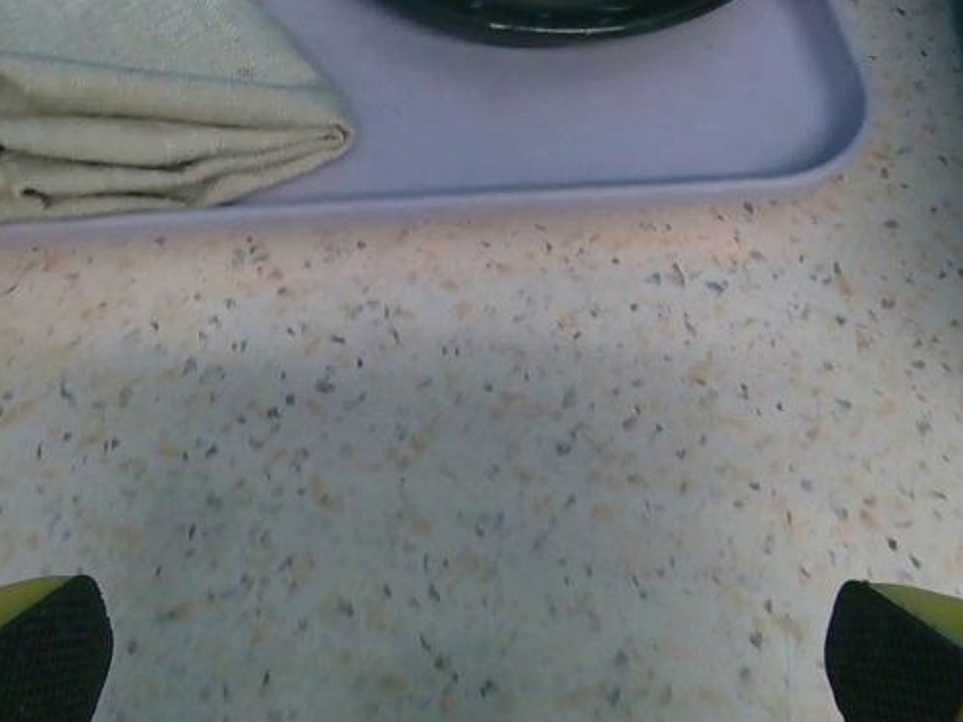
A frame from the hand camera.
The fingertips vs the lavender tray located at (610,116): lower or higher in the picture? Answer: Lower.
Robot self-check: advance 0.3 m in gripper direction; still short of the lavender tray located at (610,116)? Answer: No.
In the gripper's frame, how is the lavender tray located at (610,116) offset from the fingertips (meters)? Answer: right: 0.037, up: 0.038, forward: 0.133
